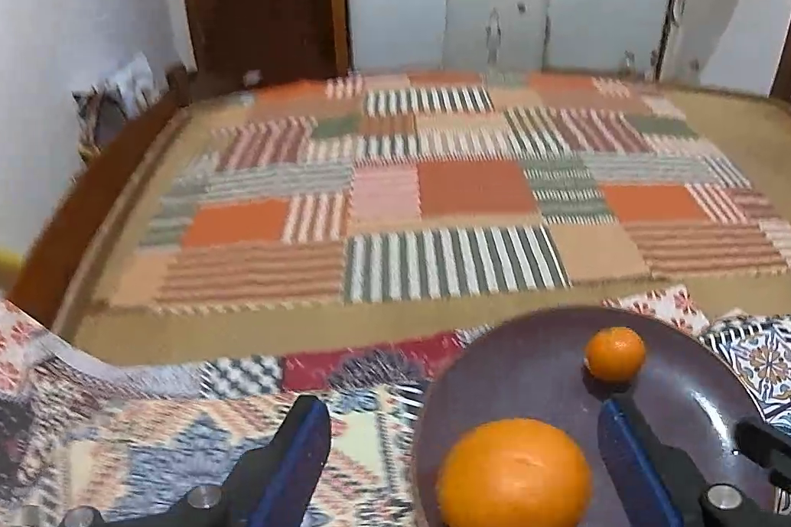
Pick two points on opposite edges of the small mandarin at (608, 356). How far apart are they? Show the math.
Actual size ≈ 3.5 cm
Edge pixels: (584, 356), (646, 356)
Size in pixels = 646 - 584 = 62 px
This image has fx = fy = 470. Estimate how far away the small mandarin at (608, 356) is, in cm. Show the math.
Depth = focal length · actual size / size in pixels = 470 · 3.5 / 62 = 26.5 cm
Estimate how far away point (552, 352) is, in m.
0.27
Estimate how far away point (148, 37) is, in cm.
171.1
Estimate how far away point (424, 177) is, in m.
0.78
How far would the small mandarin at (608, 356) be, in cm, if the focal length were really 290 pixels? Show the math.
Depth = focal length · actual size / size in pixels = 290 · 3.5 / 62 = 16.4 cm
